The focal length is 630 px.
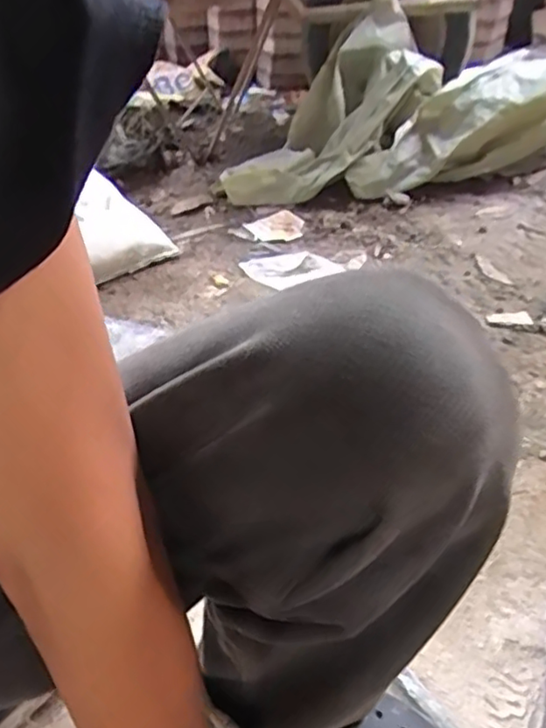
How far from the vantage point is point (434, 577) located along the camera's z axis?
0.301 metres

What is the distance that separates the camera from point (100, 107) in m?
0.187

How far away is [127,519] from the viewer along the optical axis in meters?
0.223

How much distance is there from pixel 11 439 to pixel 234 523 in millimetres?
91

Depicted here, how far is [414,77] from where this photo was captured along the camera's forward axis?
51.47 inches

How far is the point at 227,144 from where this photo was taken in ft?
5.632

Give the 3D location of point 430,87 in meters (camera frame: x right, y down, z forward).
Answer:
(0.315, -0.548, 1.362)

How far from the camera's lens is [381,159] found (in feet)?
4.349

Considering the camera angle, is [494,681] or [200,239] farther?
[200,239]

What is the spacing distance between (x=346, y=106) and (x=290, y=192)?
23.3 centimetres

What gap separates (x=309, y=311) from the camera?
237 mm

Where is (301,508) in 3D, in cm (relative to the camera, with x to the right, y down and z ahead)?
(1.0, 5.3, 22.7)

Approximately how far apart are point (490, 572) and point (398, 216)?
2.757 ft

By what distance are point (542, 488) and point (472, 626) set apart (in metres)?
0.223

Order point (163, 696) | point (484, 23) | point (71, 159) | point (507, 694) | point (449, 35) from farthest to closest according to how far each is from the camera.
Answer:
point (484, 23), point (449, 35), point (507, 694), point (163, 696), point (71, 159)

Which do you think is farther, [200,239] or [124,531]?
[200,239]

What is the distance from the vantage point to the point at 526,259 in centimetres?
125.5

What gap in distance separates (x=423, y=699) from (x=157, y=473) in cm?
49.0

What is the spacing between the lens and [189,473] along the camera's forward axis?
24.8 centimetres

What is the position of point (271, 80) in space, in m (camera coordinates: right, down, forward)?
(-0.008, -0.854, 2.037)

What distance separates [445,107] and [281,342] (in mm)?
1267

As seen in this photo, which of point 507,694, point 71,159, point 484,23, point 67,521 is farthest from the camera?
point 484,23

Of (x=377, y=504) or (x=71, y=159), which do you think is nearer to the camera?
(x=71, y=159)
